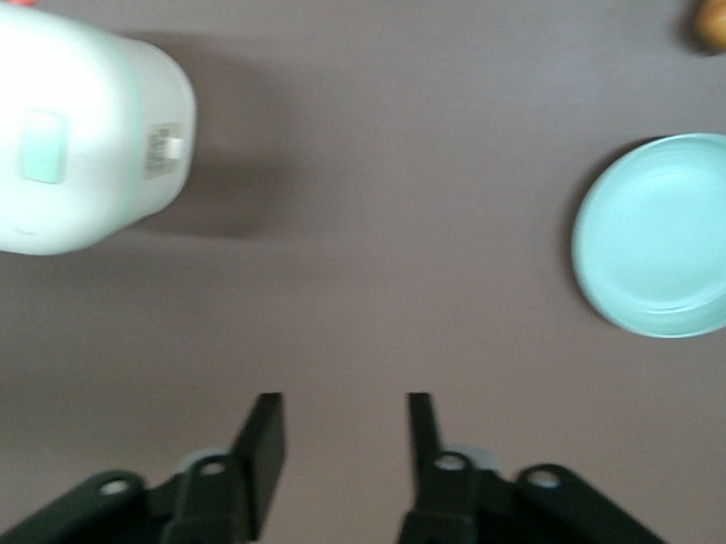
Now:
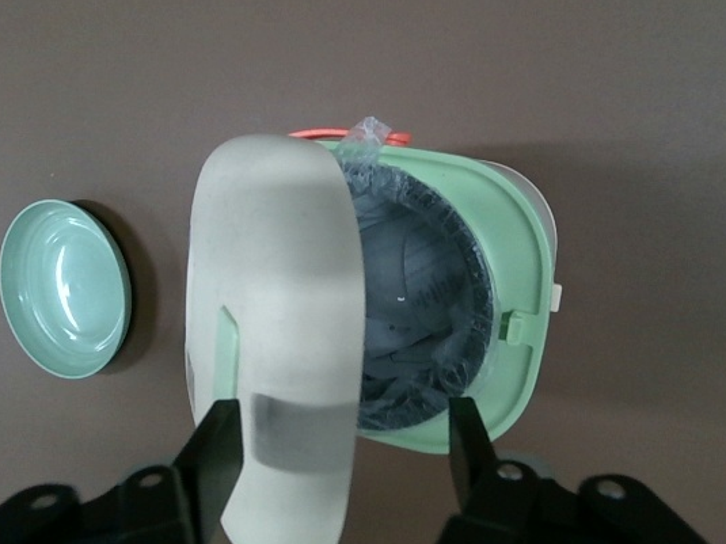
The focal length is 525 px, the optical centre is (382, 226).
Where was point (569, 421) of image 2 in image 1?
[216, 254]
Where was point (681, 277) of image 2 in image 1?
[294, 140]
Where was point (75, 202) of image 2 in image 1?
out of view
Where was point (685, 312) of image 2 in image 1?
[297, 167]
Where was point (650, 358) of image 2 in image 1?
[273, 202]
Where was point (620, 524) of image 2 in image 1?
on the gripper
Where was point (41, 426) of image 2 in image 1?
out of view
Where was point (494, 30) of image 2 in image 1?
out of view
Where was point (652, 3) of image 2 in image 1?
out of view
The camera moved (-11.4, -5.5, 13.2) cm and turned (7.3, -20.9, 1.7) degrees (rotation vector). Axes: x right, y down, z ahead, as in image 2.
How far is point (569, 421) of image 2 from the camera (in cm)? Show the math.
In image 1: (216, 254)
Lens distortion: small
Corrected for the turn = (216, 254) rotated by (-7.3, 20.9, -1.7) degrees = (414, 322)
Disparity in x = 414 - 569 = -155 px
Pixels from centre = 414 - 382 = 32 px
Depth = (focal length * move right - pixels from centre * move ahead) / disparity = (525 * (-11.4) - 32 * 13.2) / (-155) = (-5985 - 422.4) / (-155) = -6407.4 / (-155) = 41.3 cm
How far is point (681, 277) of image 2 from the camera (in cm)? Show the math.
In image 1: (294, 140)
Lens distortion: small
Corrected for the turn = (294, 140) rotated by (-7.3, 20.9, -1.7) degrees = (486, 208)
Disparity in x = 486 - 681 = -195 px
Pixels from centre = 486 - 382 = 104 px
Depth = (focal length * move right - pixels from centre * move ahead) / disparity = (525 * (-11.4) - 104 * 13.2) / (-195) = (-5985 - 1372.8) / (-195) = -7357.8 / (-195) = 37.7 cm
